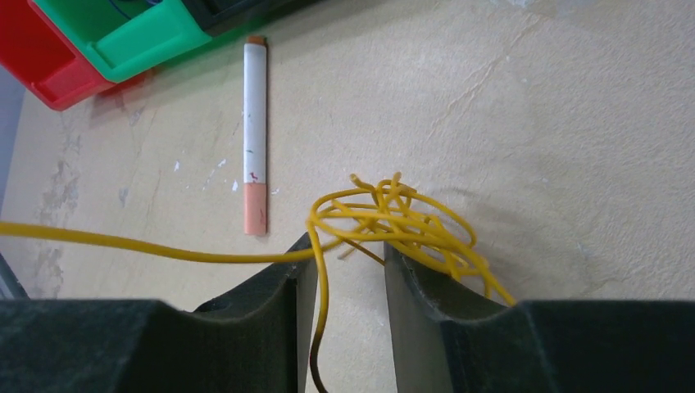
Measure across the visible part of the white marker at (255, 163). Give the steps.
True span ≈ 12.2 cm
Opposite edges: (255, 36), (255, 234)
Apparent span = 234 - 36 = 198 px
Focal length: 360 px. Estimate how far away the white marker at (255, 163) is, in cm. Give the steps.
Depth = focal length * true span / apparent span = 360 * 12.2 / 198 = 22.2 cm
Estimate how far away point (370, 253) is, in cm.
17.3
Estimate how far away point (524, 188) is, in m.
0.138
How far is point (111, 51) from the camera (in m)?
0.252
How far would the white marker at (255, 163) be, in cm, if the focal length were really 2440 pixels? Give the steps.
Depth = focal length * true span / apparent span = 2440 * 12.2 / 198 = 150.3 cm
